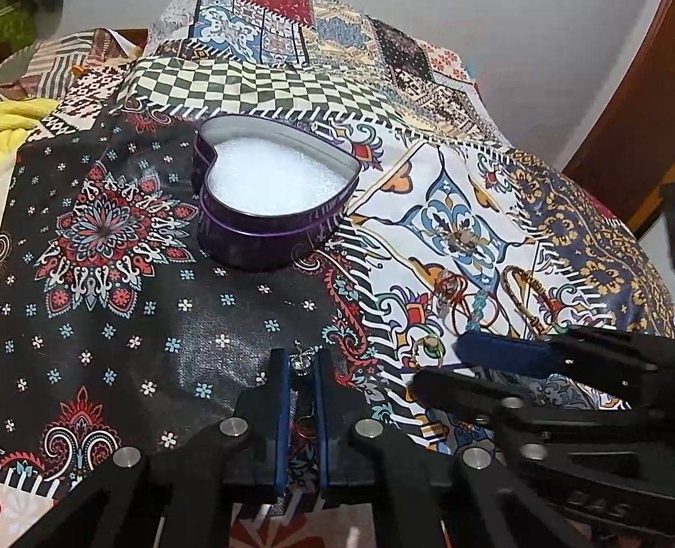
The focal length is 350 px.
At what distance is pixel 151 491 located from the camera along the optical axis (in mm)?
58

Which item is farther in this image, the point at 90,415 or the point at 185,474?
the point at 90,415

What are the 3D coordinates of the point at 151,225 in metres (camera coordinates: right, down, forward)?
(-0.096, -0.025, 0.162)

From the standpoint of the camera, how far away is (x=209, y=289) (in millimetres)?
146

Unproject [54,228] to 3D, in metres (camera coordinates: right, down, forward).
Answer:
(-0.162, -0.026, 0.150)

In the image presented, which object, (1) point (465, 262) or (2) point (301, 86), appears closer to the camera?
(1) point (465, 262)

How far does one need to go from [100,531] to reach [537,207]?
0.389 meters

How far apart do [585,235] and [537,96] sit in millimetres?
1897

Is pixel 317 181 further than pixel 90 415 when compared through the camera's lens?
Yes

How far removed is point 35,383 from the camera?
0.105 metres

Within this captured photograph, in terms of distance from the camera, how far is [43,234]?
14.7cm

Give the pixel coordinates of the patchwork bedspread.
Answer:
[416, 95]

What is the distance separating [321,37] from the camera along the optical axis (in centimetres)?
58.1

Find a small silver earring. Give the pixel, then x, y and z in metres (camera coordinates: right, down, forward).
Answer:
[301, 359], at (-0.014, 0.035, 0.139)

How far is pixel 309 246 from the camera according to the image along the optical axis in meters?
0.180

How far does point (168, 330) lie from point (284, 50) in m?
0.580

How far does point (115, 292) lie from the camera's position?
5.28 inches

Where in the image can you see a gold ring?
[430, 350]

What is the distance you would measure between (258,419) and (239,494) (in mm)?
22

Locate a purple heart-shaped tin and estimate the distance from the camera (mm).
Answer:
[246,242], 153 mm

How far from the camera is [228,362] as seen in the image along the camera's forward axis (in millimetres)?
128
